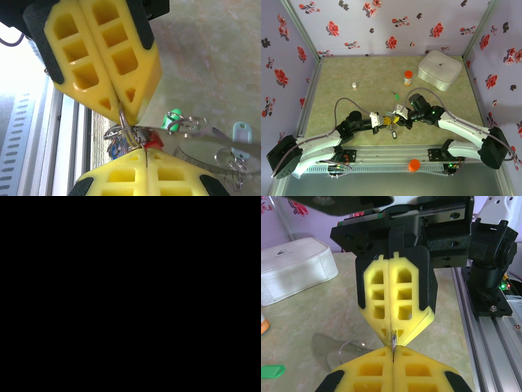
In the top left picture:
Robot, how far forward along the gripper's axis is the green tag at pixel <173, 118> from your fingertips in mm? -> 131
Robot, how far forward along the gripper's axis is the teal-tagged key at pixel <242, 134> from your fingertips in mm? -> 110
Before grasping the teal-tagged key at pixel <242, 134>, does the gripper need to go left? -> no
Quick one: lateral offset from the jaws to the green tag at pixel <173, 118> in mm? Count right as positive. -> +40
